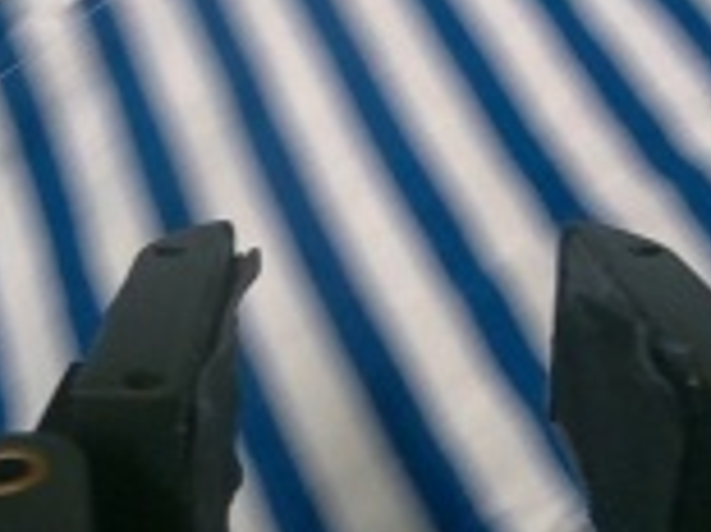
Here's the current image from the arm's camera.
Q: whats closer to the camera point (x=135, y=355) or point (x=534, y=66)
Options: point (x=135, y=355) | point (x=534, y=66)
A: point (x=135, y=355)
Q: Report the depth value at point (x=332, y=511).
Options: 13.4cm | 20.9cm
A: 13.4cm
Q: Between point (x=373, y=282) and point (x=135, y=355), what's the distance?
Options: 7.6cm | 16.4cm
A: 7.6cm
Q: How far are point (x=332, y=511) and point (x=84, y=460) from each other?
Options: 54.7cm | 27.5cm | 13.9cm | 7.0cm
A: 7.0cm
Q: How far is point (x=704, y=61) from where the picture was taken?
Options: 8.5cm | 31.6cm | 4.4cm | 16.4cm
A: 16.4cm
